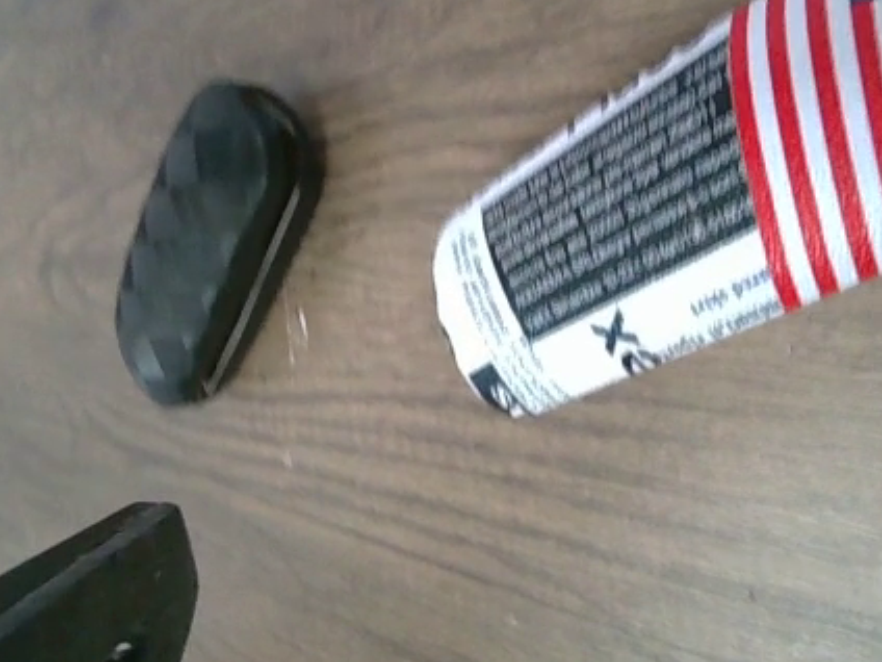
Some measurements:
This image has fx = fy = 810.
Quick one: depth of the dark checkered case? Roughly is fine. 30 centimeters
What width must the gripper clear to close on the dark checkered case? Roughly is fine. 6 centimeters
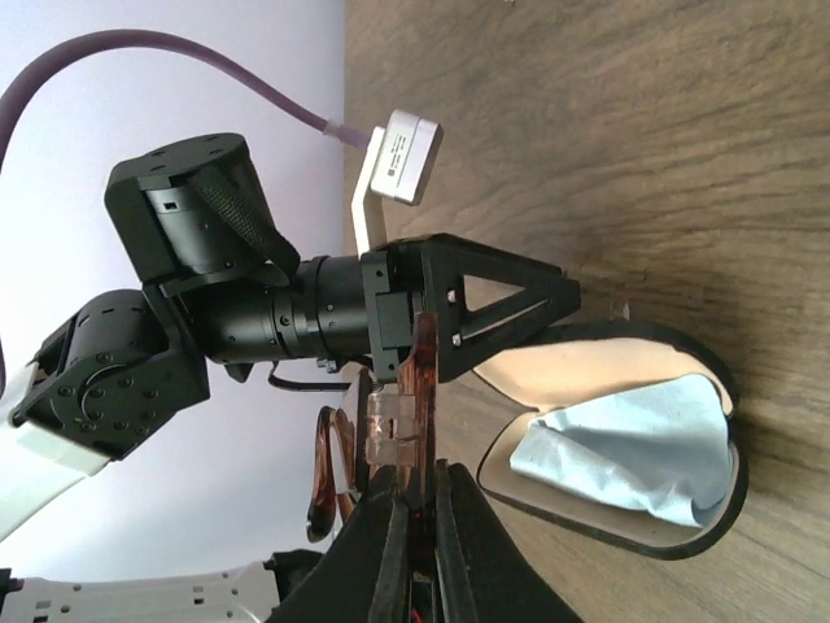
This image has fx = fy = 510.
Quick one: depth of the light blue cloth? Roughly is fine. 22 centimeters
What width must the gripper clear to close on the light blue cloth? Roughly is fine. 5 centimeters
